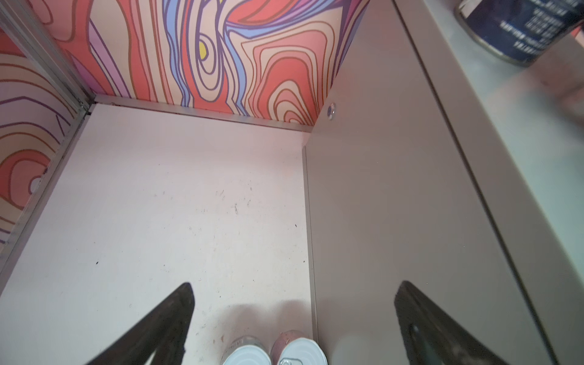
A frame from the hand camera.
How far past the fingertips, in the pointing direction, is the navy can near column 516, row 28 in centimetres?

10.2

left or right to line up w/ the navy can near column 516, row 28?

right

Give the depth of the pink-labelled cylindrical tin near column 295, row 349 relative to the camera. I need it in centimetres.

28.7

In which direction and by how much should the end effector translate sideways to align with the pink-labelled cylindrical tin near column 295, row 349 in centimetres? Positive means left.

-0.3

Is it an upward or downward move in the gripper's image to point at the pink-labelled cylindrical tin near column 295, row 349?

down

